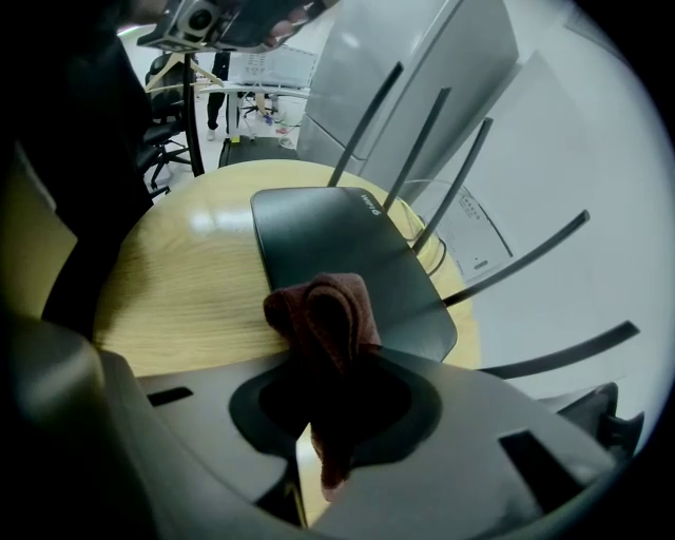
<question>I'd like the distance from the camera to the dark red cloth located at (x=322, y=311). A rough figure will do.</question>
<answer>around 9 cm</answer>
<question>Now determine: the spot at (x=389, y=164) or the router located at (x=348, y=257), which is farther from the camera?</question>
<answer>the spot at (x=389, y=164)</answer>
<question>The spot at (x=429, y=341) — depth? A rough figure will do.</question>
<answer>around 15 cm</answer>
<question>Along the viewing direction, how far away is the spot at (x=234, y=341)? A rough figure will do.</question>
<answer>around 13 cm</answer>
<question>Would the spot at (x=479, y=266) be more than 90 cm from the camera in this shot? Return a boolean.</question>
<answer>false</answer>
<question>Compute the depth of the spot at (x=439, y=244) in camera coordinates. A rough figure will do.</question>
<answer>around 32 cm</answer>
